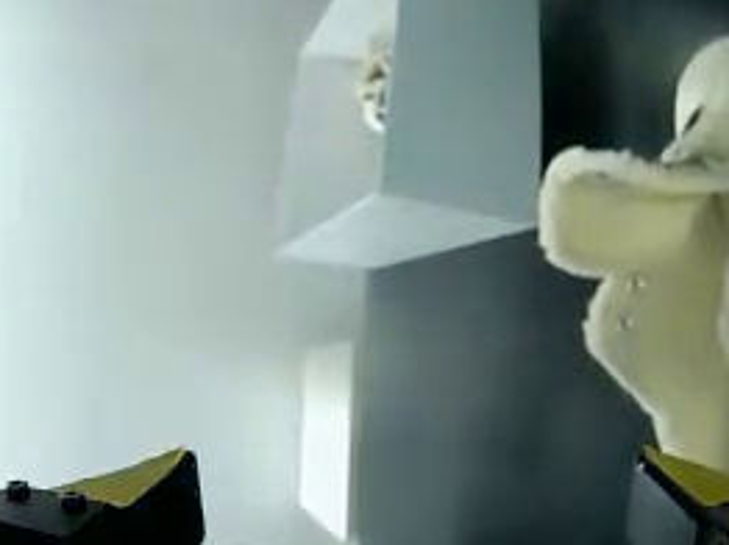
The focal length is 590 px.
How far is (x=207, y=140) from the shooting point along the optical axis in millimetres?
1631

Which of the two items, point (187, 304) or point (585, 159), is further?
point (187, 304)

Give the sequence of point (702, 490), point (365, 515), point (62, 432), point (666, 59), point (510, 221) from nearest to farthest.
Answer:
point (702, 490) < point (666, 59) < point (510, 221) < point (365, 515) < point (62, 432)

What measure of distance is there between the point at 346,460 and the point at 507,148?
3.043 feet

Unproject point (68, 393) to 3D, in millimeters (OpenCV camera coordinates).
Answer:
(-810, 329, 1436)

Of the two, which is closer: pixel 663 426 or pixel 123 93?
pixel 663 426

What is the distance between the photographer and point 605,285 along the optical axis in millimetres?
243

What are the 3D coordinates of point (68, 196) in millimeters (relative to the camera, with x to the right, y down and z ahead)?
(-832, -207, 1490)

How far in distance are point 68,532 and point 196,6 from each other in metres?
1.86

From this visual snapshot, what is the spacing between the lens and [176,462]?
108 millimetres

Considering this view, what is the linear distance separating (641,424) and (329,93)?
60.9 centimetres

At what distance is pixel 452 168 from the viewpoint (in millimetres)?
436

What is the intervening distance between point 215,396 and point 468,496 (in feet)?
3.87

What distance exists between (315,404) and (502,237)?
3.539ft

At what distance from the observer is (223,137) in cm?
164.9

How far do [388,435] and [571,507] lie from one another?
0.35m

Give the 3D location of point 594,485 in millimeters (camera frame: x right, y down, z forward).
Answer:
(153, 146, 359)

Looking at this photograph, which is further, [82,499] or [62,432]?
[62,432]

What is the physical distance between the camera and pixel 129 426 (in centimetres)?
147.7

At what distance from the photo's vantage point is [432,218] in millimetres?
473

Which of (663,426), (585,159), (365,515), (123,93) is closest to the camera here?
(585,159)

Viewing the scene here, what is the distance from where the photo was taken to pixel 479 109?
45.0cm

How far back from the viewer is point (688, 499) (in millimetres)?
83
